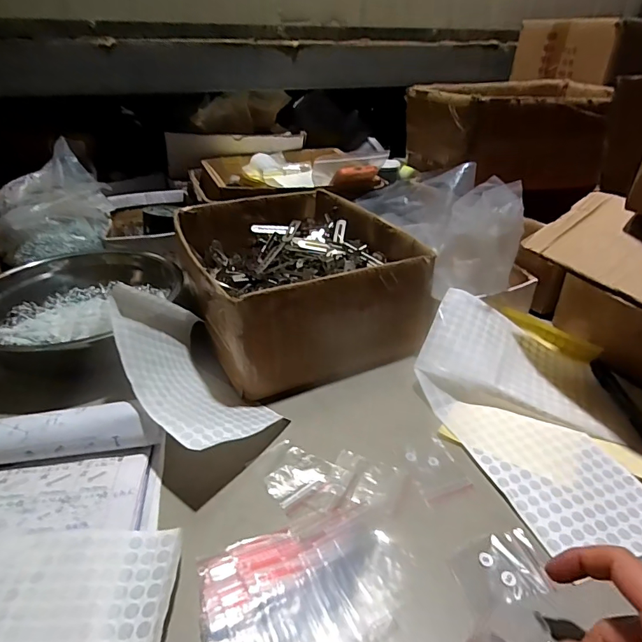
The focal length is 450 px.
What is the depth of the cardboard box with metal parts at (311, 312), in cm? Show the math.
Endpoints: (179, 259), (435, 259)
Physical size ≈ 35.0 cm
Apparent size = 435 − 179 = 256 px
Depth = focal length × physical size / apparent size = 450 × 35.0 / 256 = 61.5 cm
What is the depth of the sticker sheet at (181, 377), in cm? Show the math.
Endpoints: (112, 287), (243, 439)
Physical size ≈ 20.4 cm
Apparent size = √((243 − 112)² + (439 − 287)²) = 201 px
Depth = focal length × physical size / apparent size = 450 × 20.4 / 201 = 45.7 cm
